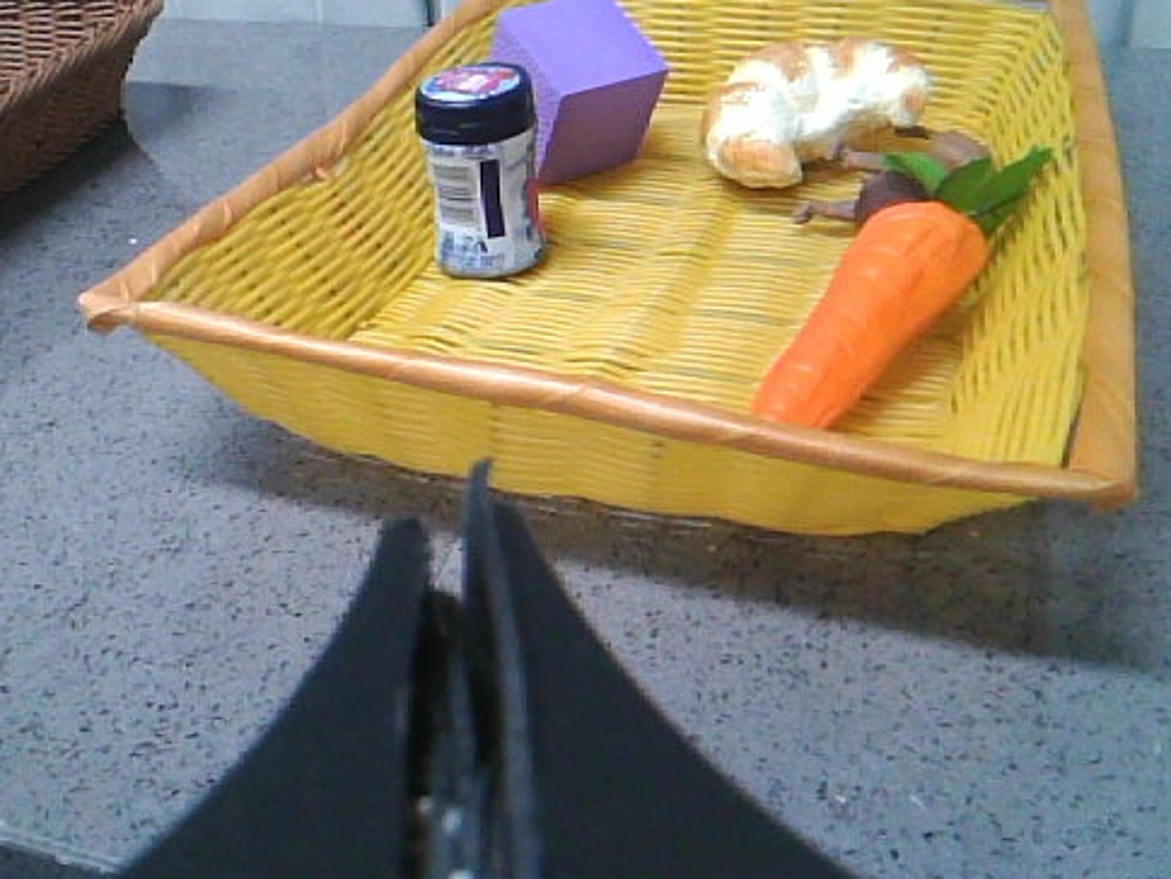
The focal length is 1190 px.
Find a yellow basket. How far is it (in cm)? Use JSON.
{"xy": [1024, 416], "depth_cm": 32.5}
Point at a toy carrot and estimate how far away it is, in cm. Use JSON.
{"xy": [928, 216], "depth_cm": 40.5}
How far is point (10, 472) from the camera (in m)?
0.41
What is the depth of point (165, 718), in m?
0.32
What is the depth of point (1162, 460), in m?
0.38
